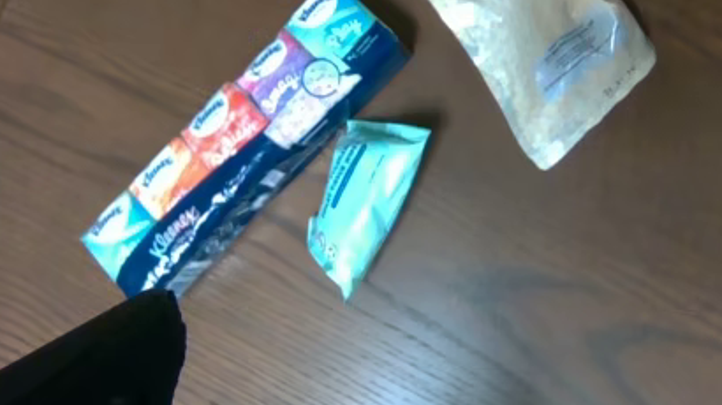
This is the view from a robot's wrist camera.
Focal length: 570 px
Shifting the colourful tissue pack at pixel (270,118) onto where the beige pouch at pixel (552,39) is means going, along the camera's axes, 19 cm to the right, 5 cm up and 1 cm back.
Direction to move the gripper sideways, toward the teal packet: left.
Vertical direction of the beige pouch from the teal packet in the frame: up
